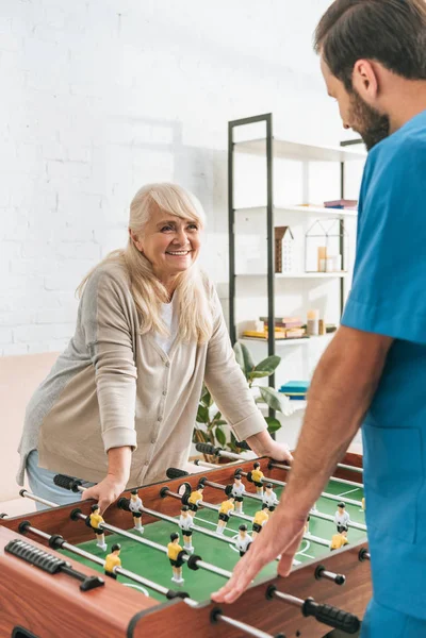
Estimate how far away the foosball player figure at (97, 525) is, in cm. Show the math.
Edge pixels: (92, 506), (105, 551)
Real size ≈ 10.2 cm
Apparent size = √((105 - 92)² + (551 - 506)²) = 47 px
Focal length ≈ 750 px
Distance from the camera = focal length · real size / apparent size = 750 · 10.2 / 47 = 162.8 cm
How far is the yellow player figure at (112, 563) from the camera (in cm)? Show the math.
Edge pixels: (118, 543), (109, 577)
Real size ≈ 6.3 cm
Apparent size = √((118 - 109)² + (577 - 543)²) = 35 px
Distance from the camera = focal length · real size / apparent size = 750 · 6.3 / 35 = 135.0 cm
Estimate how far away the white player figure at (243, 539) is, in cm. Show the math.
Edge pixels: (247, 527), (239, 556)
Real size ≈ 6.1 cm
Apparent size = √((247 - 239)² + (556 - 527)²) = 30 px
Distance from the camera = focal length · real size / apparent size = 750 · 6.1 / 30 = 152.5 cm
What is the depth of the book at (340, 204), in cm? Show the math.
Edge pixels: (323, 204), (357, 204)
Real size ≈ 23.6 cm
Apparent size = 357 - 323 = 34 px
Distance from the camera = focal length · real size / apparent size = 750 · 23.6 / 34 = 520.6 cm
